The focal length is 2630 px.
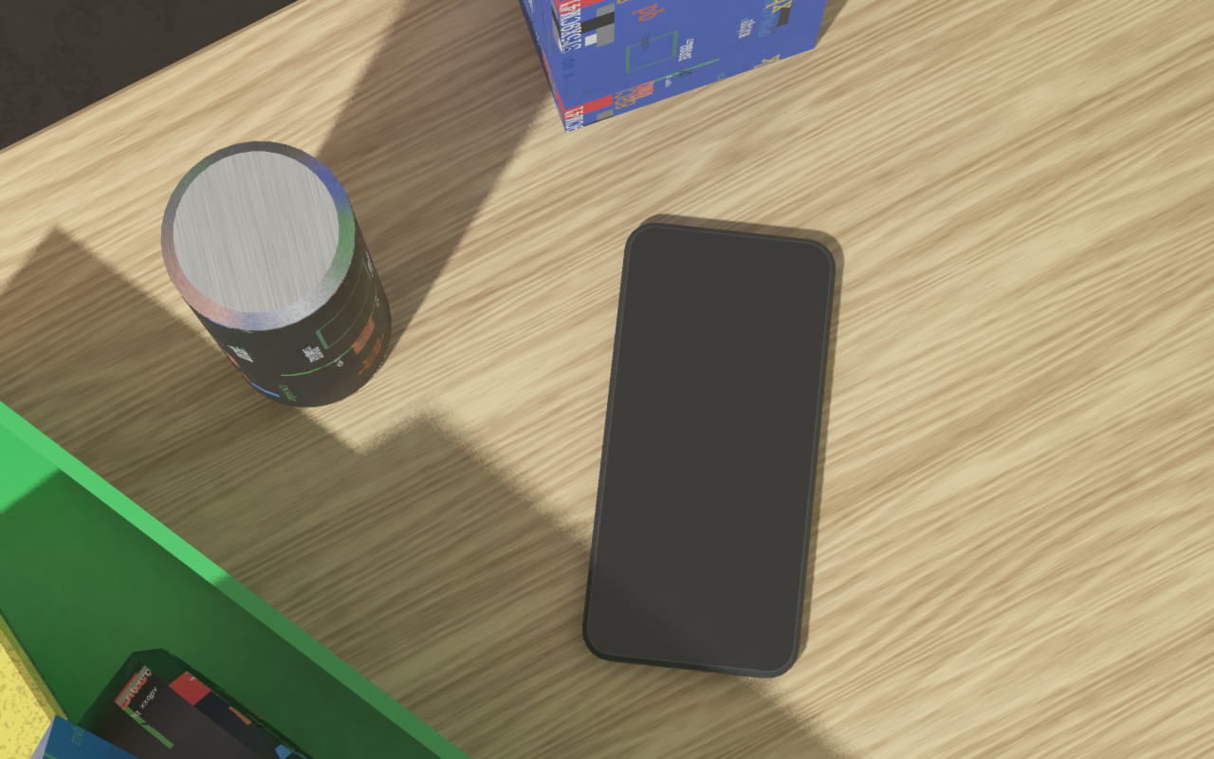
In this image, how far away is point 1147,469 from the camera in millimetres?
836

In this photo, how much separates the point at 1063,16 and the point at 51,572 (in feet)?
1.224

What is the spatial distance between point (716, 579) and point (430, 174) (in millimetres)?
161

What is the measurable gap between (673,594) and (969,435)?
0.108 metres

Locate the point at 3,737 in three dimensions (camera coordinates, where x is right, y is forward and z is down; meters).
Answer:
(-0.167, 0.728, 0.099)

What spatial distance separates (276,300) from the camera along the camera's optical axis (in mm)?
709

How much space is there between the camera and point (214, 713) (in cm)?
73.7

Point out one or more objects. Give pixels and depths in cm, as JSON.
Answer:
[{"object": "phone", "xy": [709, 451], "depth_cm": 82.9}]

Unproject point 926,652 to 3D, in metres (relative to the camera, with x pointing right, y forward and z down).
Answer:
(0.100, 0.826, 0.086)

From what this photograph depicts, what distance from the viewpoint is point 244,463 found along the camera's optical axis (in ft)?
2.743

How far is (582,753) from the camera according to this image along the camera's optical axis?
0.820m

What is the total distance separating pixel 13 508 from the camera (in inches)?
32.69

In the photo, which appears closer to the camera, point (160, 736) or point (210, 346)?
point (160, 736)

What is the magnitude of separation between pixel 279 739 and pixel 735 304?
0.662ft

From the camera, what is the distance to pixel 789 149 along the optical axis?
85.5cm

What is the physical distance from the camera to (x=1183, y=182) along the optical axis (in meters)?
0.853

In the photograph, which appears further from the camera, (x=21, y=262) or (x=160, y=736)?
(x=21, y=262)
